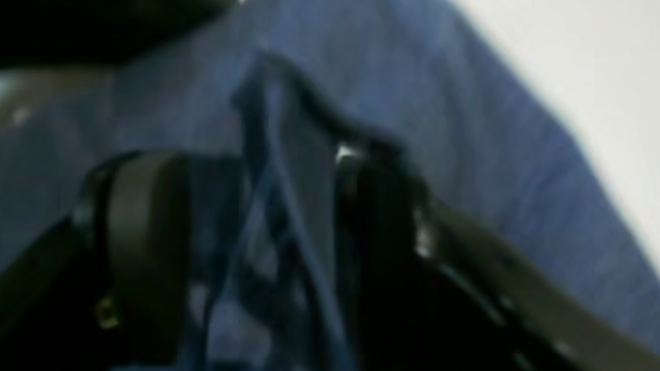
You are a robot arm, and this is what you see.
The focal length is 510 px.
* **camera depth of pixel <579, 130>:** 15.1 centimetres.
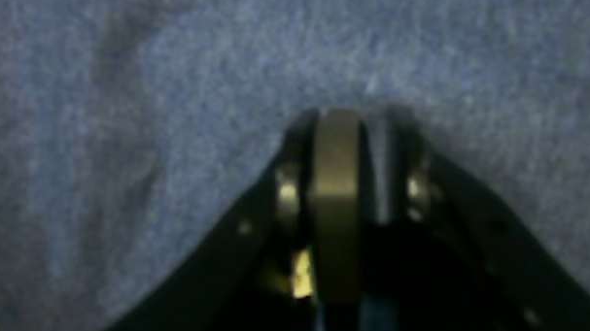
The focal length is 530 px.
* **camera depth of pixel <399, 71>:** 13.5 centimetres.
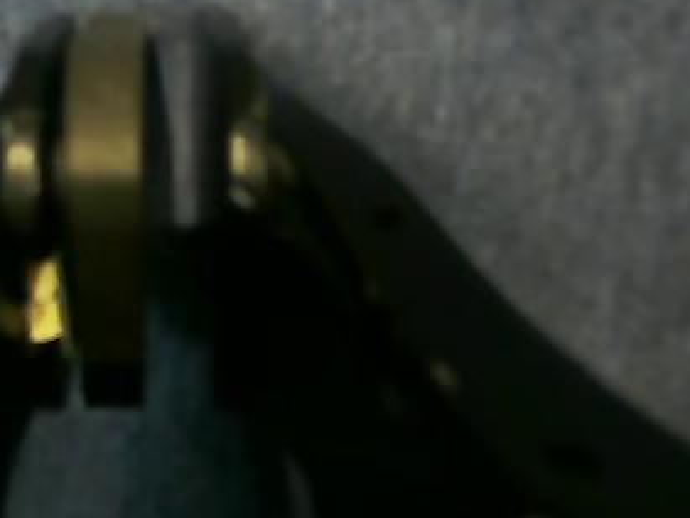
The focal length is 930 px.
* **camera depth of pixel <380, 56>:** 12.8 centimetres.
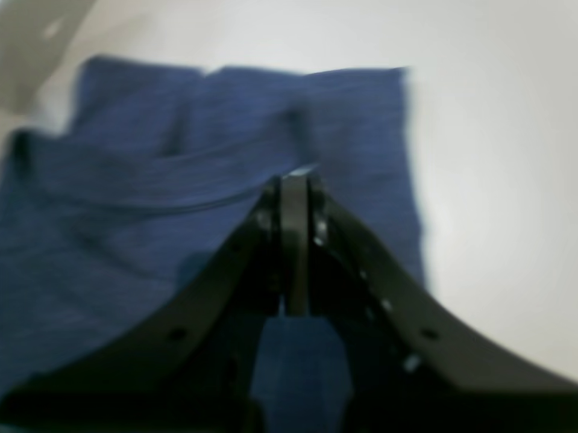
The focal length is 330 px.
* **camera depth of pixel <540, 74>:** 17.2 centimetres.
